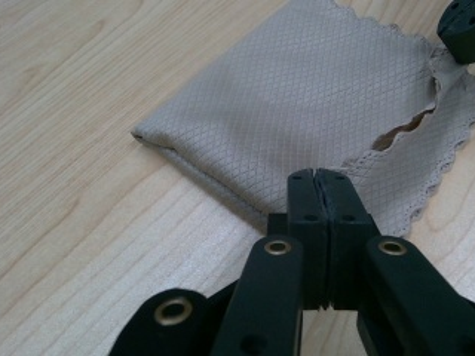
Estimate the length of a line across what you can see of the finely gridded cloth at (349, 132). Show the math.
True size ≈ 12.1 cm
Endpoints: (225, 53), (435, 188)
Size in the image = √((435 - 225)² + (188 - 53)²) = 250 px
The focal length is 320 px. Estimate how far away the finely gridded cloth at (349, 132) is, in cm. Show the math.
Depth = focal length × true size / size in the image = 320 × 12.1 / 250 = 15.5 cm
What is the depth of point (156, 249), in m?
0.13
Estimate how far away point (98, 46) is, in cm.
19.2
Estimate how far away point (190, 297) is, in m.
0.06
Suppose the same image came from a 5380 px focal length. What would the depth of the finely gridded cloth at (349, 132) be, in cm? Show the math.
Depth = focal length × true size / size in the image = 5380 × 12.1 / 250 = 260.4 cm
